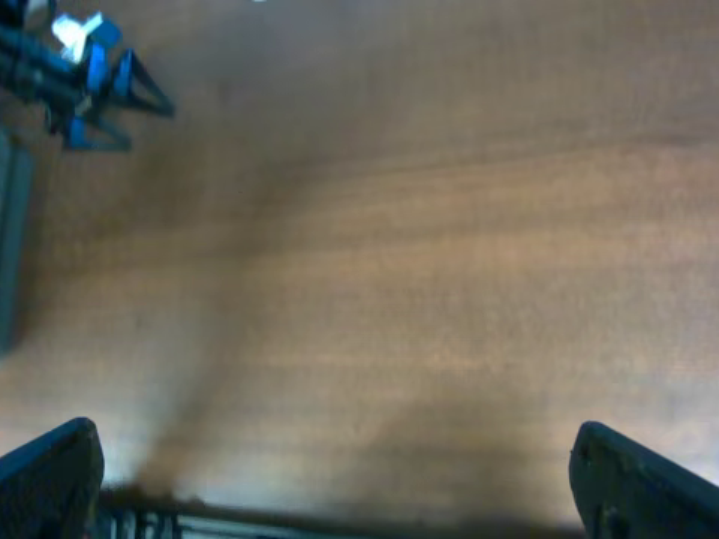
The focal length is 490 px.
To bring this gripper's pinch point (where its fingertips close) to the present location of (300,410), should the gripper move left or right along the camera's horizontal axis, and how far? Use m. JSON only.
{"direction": "left", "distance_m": 0.054}

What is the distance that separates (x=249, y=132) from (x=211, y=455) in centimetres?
36.5

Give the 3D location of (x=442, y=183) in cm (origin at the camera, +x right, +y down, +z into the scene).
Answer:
(8.0, -8.3, 47.5)

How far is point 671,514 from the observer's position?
7.0 cm

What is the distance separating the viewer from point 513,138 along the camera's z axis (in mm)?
461

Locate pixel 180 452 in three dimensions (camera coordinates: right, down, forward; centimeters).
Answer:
(-19.3, 19.8, 51.3)

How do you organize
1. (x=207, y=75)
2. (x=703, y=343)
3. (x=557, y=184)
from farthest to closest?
(x=207, y=75) → (x=557, y=184) → (x=703, y=343)

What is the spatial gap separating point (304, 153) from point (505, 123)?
211 millimetres

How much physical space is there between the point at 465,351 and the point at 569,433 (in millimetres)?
104

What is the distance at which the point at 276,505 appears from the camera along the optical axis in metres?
0.467

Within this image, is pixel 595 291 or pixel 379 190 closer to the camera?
pixel 595 291

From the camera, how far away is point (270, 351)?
1.647 feet

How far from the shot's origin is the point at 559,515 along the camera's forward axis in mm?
390

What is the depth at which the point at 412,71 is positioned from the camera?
51.2 centimetres

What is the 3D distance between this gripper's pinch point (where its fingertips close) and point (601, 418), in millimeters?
367

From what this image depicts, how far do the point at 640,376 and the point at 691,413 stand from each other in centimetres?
4.1

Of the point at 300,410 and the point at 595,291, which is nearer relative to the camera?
the point at 595,291

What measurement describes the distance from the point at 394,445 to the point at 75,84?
485 millimetres

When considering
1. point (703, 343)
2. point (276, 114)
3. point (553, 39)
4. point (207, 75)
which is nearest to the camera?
point (703, 343)

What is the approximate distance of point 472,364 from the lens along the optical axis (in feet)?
1.423

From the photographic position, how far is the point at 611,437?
86 mm

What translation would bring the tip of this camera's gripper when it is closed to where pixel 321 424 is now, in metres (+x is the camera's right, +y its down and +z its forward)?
(-0.032, 0.115, 0.374)

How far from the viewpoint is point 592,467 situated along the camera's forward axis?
0.090 metres

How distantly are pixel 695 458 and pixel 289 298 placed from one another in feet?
1.200

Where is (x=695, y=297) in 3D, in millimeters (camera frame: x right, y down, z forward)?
(260, 21, 389)

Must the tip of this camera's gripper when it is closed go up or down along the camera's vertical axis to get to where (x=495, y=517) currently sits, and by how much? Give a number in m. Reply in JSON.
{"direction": "down", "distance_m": 0.169}

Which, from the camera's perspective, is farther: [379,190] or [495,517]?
[379,190]
